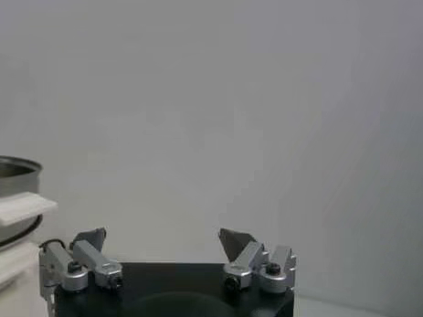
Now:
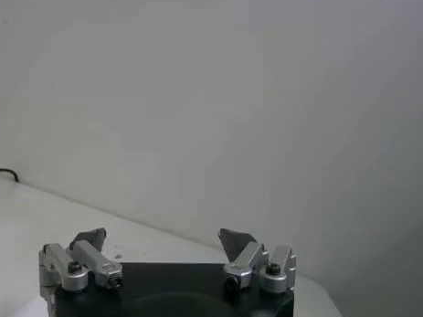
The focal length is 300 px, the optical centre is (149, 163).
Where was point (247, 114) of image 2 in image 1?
[281, 156]
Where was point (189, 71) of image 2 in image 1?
[216, 123]
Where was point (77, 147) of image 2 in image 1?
[118, 209]
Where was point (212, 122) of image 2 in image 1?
[247, 168]
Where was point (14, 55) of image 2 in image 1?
[46, 131]
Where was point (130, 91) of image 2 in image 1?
[161, 149]
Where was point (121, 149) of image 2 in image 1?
[162, 205]
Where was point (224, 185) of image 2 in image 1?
[271, 228]
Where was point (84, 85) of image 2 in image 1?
[116, 149]
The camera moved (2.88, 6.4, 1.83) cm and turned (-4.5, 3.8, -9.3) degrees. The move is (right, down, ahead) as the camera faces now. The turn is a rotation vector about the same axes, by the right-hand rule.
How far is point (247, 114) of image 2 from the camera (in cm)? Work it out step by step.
Match in image 1: (281, 156)
Lens distortion: small
With the camera's turn undone = (281, 156) rotated by (4.5, -3.8, 9.3) degrees = (260, 152)
Disparity in y = 152 - 114 = 38 px
Pixels from centre = 152 - 163 = -11 px
Depth = (focal length * move down - pixels from centre * move ahead) / disparity = (300 * 6.4 - (-11) * 1.83) / 38 = (1920 - (-20.13)) / 38 = 1940.13 / 38 = 51.1 cm
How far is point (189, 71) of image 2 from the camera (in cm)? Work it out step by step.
Match in image 1: (216, 123)
Lens distortion: small
With the camera's turn undone = (216, 123) rotated by (4.5, -3.8, 9.3) degrees = (204, 109)
Disparity in y = 109 - 71 = 38 px
Pixels from centre = 109 - 163 = -54 px
Depth = (focal length * move down - pixels from centre * move ahead) / disparity = (300 * 6.4 - (-54) * 1.83) / 38 = (1920 - (-98.82)) / 38 = 2018.82 / 38 = 53.1 cm
